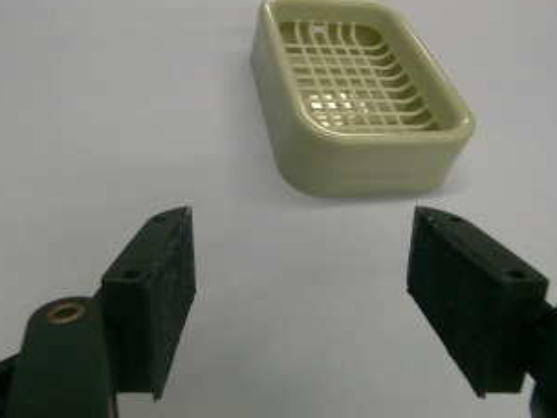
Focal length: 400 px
The distance between the lens and the spot at 242,33 is 10.0 in.
The camera depth at the spot at 273,246 is 6.4 in.
Of the spot at 473,312 and the spot at 226,268, nearest the camera position is the spot at 473,312.
Measured from the camera, the spot at 336,198 is 7.2 in away.
In this image, the depth of the spot at 521,351 is roughly 2.8 in.
Going straight from the spot at 273,246 to the spot at 336,198 covers 1.6 in.
The straight-line distance between the spot at 473,312 and the spot at 521,351 is 0.4 in.
